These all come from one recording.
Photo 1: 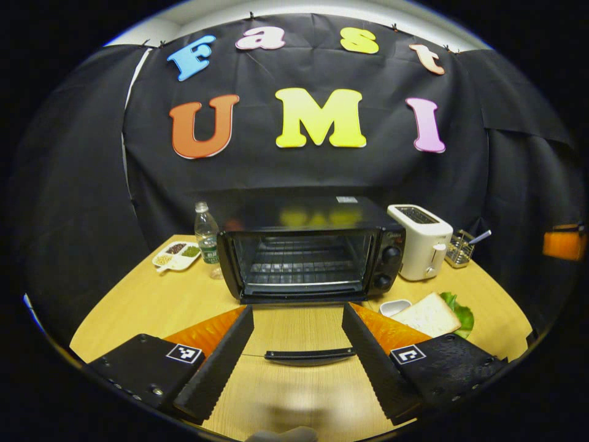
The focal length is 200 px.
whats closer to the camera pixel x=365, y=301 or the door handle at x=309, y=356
The door handle at x=309, y=356
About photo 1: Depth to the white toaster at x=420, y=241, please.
0.369 meters
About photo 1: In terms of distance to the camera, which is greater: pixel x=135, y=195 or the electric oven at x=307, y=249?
Pixel x=135, y=195
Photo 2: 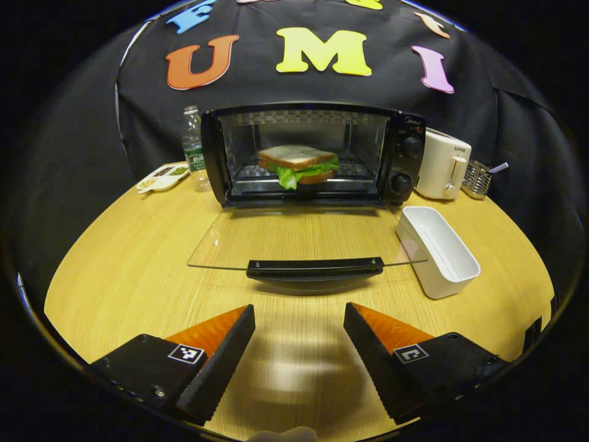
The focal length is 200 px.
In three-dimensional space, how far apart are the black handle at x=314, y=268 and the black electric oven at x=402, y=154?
0.234 meters
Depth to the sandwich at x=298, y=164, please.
0.291 meters
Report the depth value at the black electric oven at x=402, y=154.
0.251 meters
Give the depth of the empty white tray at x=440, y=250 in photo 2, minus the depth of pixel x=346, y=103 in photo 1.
-0.408 meters
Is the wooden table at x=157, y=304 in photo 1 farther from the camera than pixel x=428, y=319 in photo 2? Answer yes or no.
Yes
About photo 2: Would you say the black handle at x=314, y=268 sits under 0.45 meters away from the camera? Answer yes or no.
Yes
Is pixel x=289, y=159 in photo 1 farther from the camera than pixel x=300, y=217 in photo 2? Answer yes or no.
Yes
